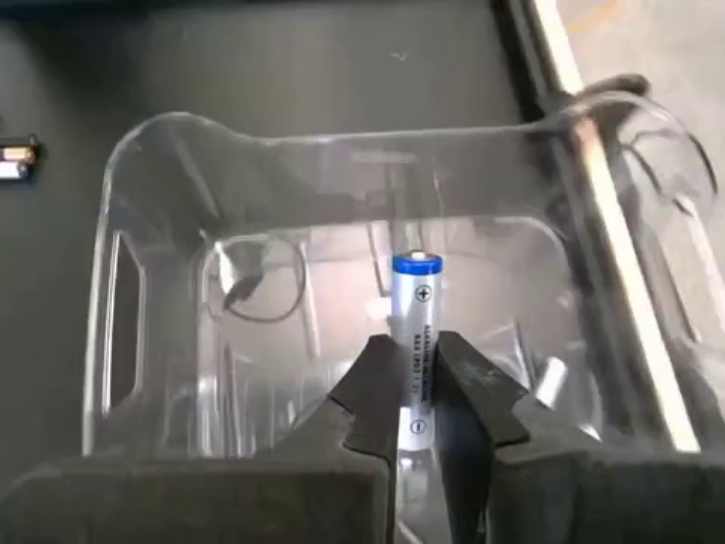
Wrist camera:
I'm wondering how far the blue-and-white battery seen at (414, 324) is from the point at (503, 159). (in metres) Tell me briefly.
About 0.269 meters.

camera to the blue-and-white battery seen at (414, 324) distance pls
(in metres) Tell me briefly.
Maybe 0.101 meters.

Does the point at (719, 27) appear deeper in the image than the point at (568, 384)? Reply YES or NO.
YES

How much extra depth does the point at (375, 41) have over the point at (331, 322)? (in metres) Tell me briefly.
Around 0.079 meters, I think.

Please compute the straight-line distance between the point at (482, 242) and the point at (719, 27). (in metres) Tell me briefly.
1.795 meters

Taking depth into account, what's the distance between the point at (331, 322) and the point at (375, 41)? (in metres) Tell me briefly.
Best guess: 0.221 meters.

